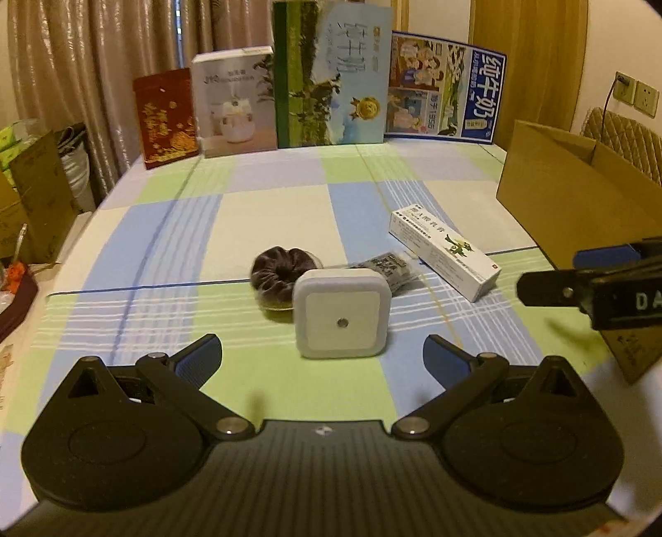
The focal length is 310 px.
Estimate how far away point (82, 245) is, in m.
0.32
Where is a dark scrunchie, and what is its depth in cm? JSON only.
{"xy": [281, 278], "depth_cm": 25.2}
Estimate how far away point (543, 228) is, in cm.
31.2
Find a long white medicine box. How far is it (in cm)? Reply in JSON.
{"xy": [445, 252], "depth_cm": 27.5}
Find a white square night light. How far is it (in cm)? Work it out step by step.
Position in the image: (341, 313)
Opposite edges: (294, 315), (389, 311)
Size in the image = √((389 - 294)² + (315 - 311)²) = 95 px
Real size ≈ 6.4 cm
Depth = focal length × real size / size in the image = 310 × 6.4 / 95 = 20.9 cm
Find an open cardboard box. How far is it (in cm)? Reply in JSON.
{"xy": [575, 198], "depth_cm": 24.6}
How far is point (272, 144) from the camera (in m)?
0.51
